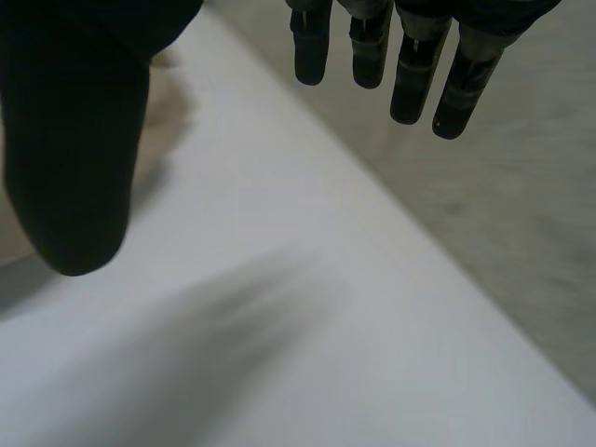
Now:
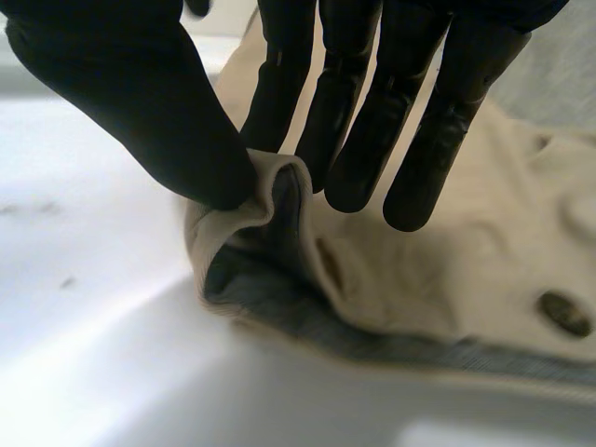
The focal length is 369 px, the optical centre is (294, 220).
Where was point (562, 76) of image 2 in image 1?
[403, 154]
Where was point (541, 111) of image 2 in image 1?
[383, 172]
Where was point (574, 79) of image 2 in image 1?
[408, 159]
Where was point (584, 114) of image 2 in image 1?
[406, 187]
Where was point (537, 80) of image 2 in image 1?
[388, 149]
